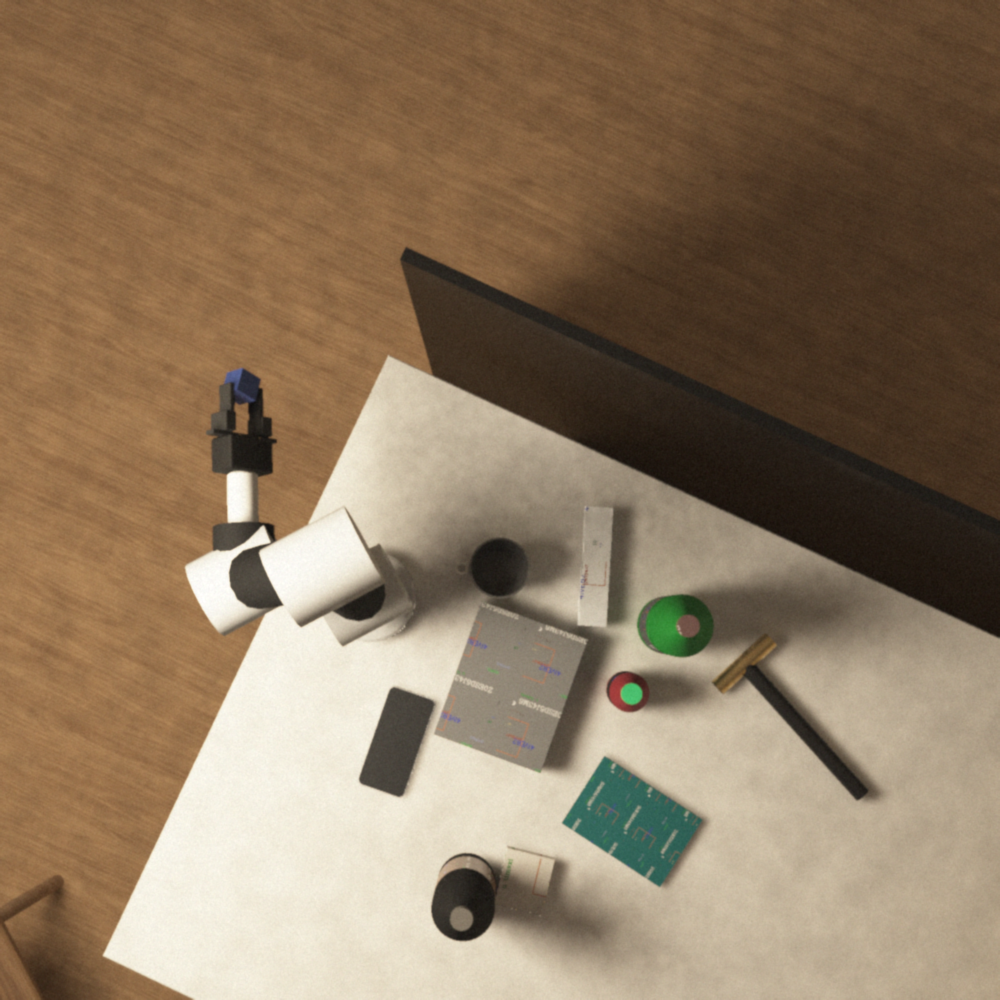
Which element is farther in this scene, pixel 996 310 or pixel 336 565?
pixel 996 310

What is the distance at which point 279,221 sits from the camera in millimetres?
3441

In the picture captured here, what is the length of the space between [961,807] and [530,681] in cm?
68.5

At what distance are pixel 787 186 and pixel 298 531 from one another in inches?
71.96

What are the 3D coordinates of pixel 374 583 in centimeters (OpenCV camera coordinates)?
(-15.0, 10.0, 196.7)

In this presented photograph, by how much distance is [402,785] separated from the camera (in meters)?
2.501

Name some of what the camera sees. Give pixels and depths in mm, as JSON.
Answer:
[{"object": "box", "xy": [524, 880], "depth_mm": 2471}, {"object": "bottle", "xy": [464, 897], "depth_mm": 2228}]

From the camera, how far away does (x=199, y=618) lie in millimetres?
3382

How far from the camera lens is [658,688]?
99.17 inches

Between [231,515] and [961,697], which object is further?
[961,697]

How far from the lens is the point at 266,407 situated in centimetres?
341.3

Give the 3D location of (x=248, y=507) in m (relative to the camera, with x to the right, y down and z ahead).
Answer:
(-0.328, 0.010, 2.153)

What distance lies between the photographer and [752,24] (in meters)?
3.470

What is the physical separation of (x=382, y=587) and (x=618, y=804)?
0.532 m

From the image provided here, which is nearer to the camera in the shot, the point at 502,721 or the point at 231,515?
the point at 231,515

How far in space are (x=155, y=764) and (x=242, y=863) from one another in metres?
0.915

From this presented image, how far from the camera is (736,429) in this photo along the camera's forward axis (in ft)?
7.896

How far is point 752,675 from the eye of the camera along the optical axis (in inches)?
98.23
